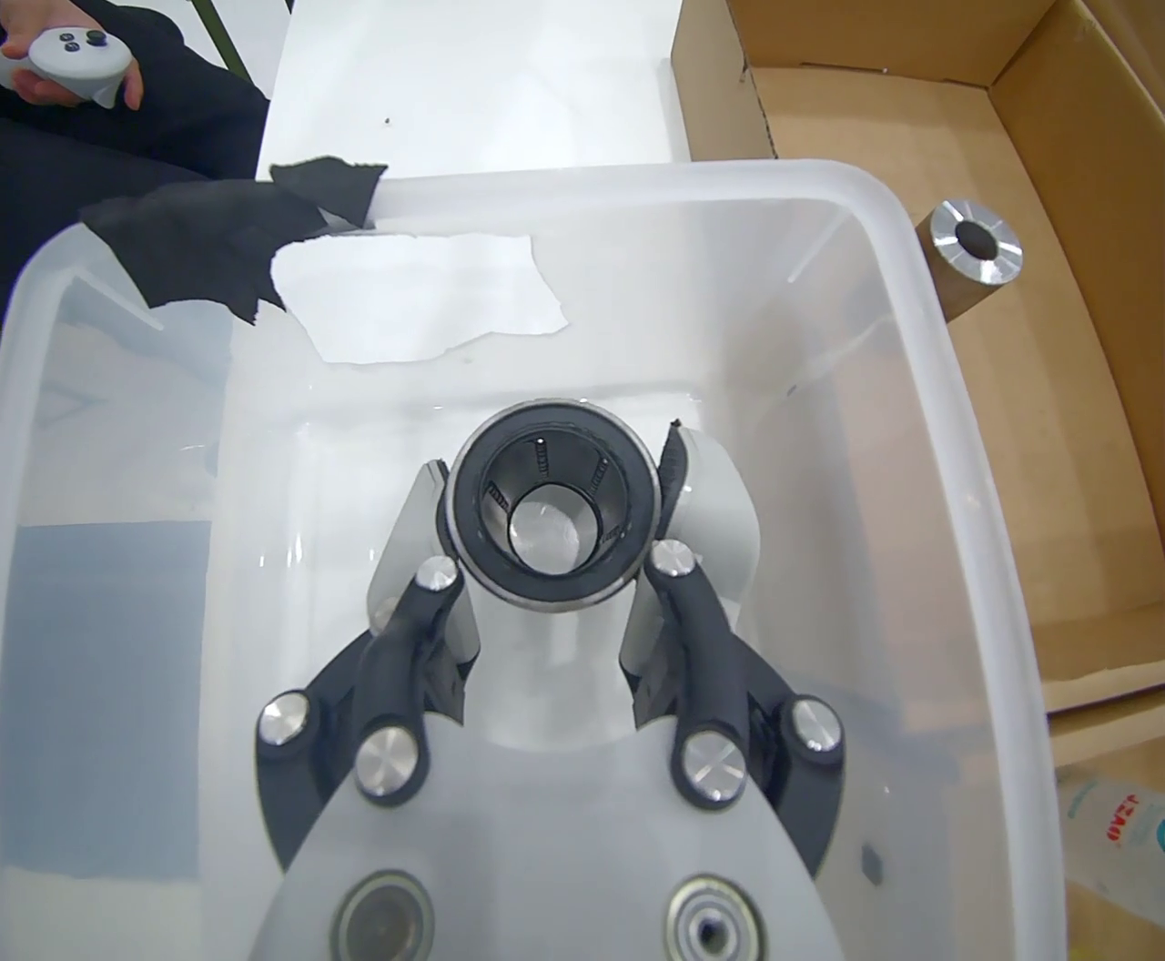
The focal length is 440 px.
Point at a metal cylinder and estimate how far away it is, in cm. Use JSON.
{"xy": [972, 249], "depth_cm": 14.6}
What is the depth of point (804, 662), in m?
0.13
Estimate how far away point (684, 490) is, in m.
0.10
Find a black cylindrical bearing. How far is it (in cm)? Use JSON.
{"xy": [555, 436], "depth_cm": 11.1}
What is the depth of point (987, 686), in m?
0.07
